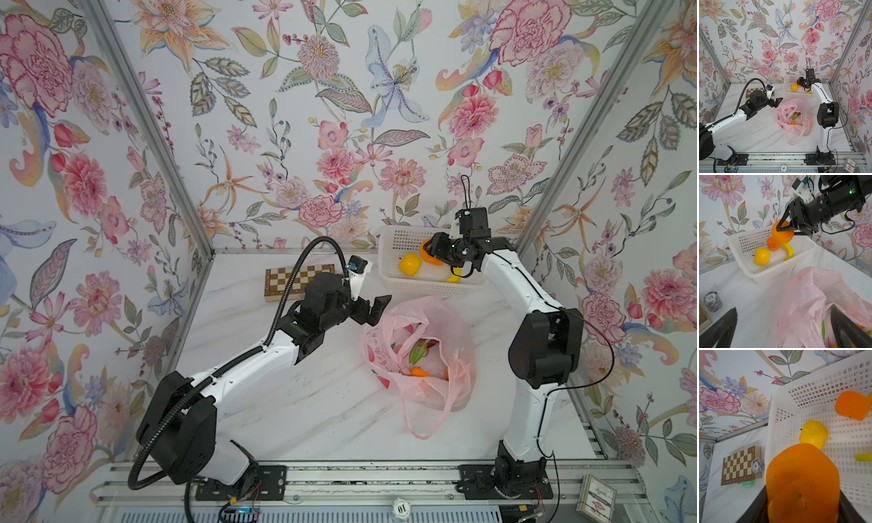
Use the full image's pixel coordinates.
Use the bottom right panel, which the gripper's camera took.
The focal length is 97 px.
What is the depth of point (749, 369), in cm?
24.8
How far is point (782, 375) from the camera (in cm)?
26.8
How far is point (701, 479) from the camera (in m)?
0.599
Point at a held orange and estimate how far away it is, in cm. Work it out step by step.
Pixel: (802, 482)
Edge pixels: (766, 483), (839, 483)
Apparent size = 839 − 766 = 73 px
Real size ≈ 5.7 cm
Depth = focal length × real size / apparent size = 97 × 5.7 / 73 = 7.6 cm
